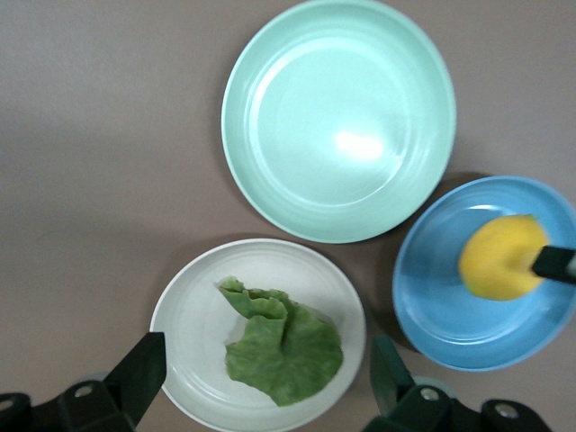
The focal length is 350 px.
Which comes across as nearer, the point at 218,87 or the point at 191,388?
the point at 218,87

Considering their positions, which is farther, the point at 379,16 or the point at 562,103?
the point at 562,103

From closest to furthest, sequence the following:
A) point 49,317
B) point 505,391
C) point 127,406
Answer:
point 127,406 → point 49,317 → point 505,391

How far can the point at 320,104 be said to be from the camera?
302 millimetres

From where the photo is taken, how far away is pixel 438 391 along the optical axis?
0.346 ft

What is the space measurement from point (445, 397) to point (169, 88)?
0.296 m

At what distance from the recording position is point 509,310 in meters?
0.357

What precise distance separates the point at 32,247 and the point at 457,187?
398 mm

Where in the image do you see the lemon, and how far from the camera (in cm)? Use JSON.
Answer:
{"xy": [499, 256], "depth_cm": 27.0}

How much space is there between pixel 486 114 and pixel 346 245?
0.182m

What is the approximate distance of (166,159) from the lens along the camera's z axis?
1.008 ft

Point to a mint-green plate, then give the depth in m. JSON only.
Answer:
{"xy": [337, 117], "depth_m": 0.306}

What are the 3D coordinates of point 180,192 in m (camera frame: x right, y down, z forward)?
(-0.099, -0.025, 0.314)

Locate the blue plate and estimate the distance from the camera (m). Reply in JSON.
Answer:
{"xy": [441, 297], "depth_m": 0.342}

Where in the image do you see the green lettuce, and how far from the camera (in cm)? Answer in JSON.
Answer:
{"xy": [283, 346], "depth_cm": 33.2}

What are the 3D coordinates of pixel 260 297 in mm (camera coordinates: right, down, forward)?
(-28, 72, 324)

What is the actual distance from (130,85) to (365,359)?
13.47 inches

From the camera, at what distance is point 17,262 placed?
310 millimetres

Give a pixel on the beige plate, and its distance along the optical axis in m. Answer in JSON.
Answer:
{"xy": [193, 315], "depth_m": 0.327}

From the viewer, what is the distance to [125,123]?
29.8 centimetres

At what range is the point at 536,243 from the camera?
26.4 centimetres

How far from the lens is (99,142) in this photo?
0.299m
